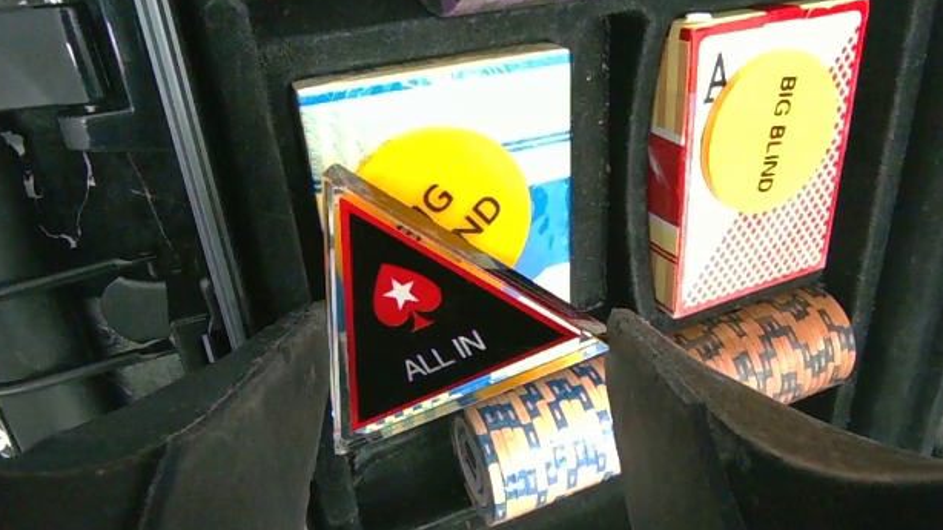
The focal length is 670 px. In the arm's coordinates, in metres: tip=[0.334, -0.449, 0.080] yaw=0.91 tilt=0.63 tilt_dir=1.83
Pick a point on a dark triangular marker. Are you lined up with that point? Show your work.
Dark triangular marker: at (449, 329)
Where the gripper would land if it went straight down: (465, 323)
Error right in the picture ≈ -0.005 m
Error up in the picture ≈ 0.001 m
Picture right, in the arm's axes = (cos(yaw), sin(yaw)) = (cos(0.91), sin(0.91)) = (0.614, 0.790)
Picture up, in the arm's axes = (-sin(yaw), cos(yaw)) = (-0.790, 0.614)
Move = error right * picture right + error up * picture up = -0.005 * (0.614, 0.790) + 0.001 * (-0.790, 0.614) = (-0.004, -0.003) m
Target = tip + move = (0.334, -0.449) + (-0.004, -0.003) = (0.330, -0.452) m
Length of the move = sqrt((-0.004)^2 + (-0.003)^2) = 0.005 m
Lined up (within 0.02 m)? 0.005 < 0.02, so yes
